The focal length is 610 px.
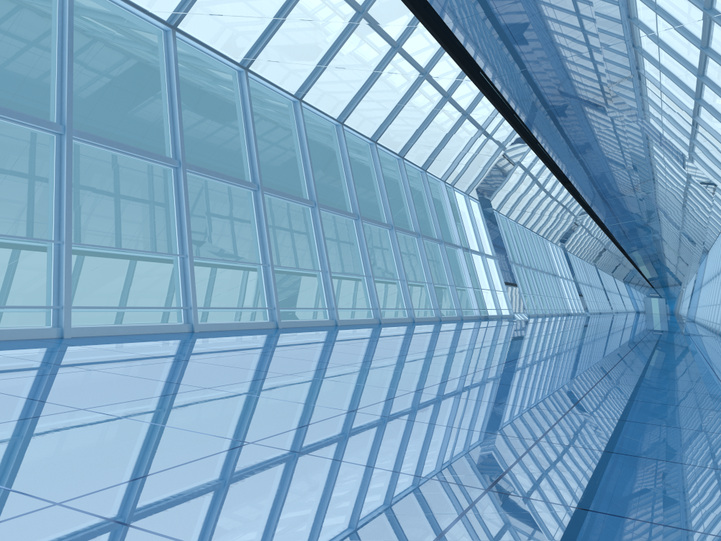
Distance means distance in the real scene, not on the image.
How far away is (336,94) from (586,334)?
8.09 metres

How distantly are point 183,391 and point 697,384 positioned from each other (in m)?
4.76

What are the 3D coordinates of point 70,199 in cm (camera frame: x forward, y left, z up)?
(692, 326, 78)

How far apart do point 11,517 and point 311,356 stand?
4547 millimetres

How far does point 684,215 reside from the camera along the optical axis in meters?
24.1

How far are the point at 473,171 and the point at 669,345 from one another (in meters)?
6.93

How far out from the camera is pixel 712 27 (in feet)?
24.1

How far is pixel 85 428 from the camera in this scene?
298 centimetres

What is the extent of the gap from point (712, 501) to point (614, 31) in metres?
6.19

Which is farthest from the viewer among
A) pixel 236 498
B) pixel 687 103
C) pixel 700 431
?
pixel 687 103

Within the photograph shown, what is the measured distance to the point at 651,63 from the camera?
8.31m

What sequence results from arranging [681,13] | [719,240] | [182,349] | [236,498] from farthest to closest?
1. [719,240]
2. [681,13]
3. [182,349]
4. [236,498]

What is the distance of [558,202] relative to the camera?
1990 cm

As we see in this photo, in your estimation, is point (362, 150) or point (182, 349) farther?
point (362, 150)

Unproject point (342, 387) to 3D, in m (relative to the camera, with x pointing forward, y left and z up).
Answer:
(4.64, 0.13, -0.75)

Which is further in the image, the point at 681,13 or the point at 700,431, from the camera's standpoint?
the point at 681,13

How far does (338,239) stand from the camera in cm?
3715

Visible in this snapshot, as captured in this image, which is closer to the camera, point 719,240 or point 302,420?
point 302,420

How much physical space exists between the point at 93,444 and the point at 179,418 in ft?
2.01

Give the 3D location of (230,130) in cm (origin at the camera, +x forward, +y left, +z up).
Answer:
(4535, 988, 1023)

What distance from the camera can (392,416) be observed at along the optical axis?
370 cm

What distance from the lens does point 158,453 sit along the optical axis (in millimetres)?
2657

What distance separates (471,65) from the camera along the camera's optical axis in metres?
8.01
